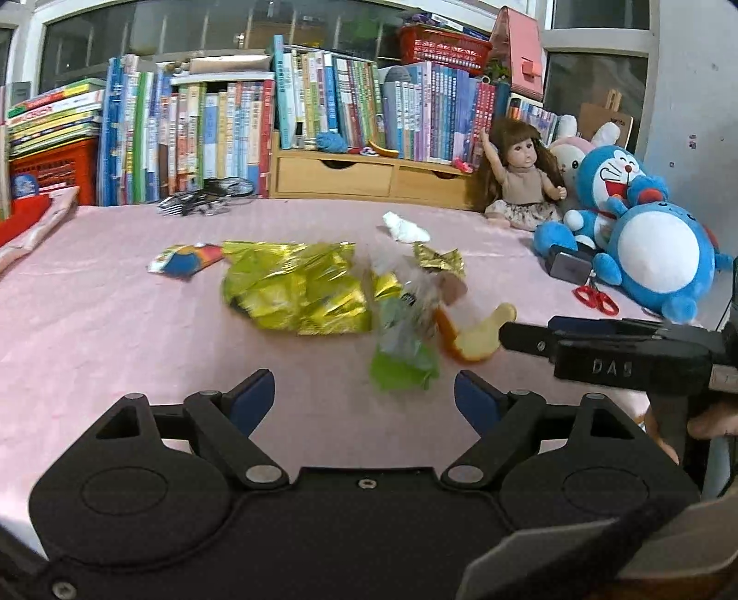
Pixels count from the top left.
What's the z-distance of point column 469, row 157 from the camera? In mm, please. 748
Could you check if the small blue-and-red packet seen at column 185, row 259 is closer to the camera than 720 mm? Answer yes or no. yes
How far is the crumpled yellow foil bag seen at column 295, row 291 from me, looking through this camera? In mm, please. 253
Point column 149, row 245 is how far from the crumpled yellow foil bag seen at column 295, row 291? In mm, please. 264
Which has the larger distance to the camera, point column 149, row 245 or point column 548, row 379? point column 149, row 245
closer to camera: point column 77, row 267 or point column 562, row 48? point column 77, row 267
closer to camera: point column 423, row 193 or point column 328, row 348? point column 328, row 348
